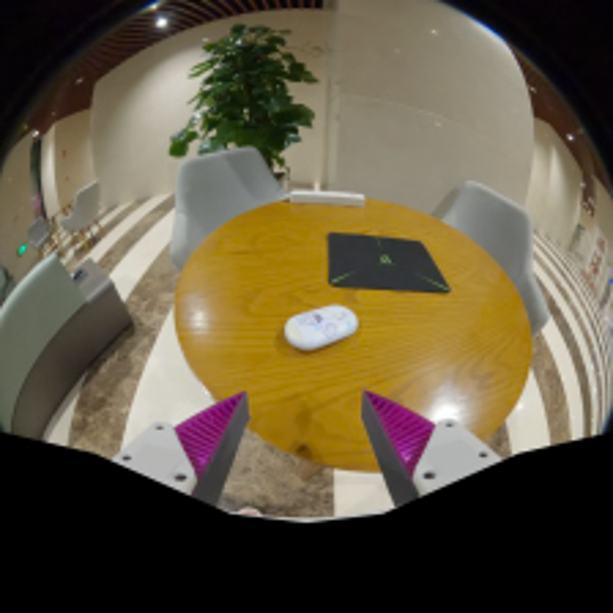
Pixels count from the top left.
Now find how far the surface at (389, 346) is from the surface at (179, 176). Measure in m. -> 1.232 m
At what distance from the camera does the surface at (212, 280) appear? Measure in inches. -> 16.9 in
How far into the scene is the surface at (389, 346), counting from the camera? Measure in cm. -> 32.7 cm
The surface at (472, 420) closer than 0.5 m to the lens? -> Yes
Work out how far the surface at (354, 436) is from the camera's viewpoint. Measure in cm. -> 23.5 cm
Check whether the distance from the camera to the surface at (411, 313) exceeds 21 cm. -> Yes
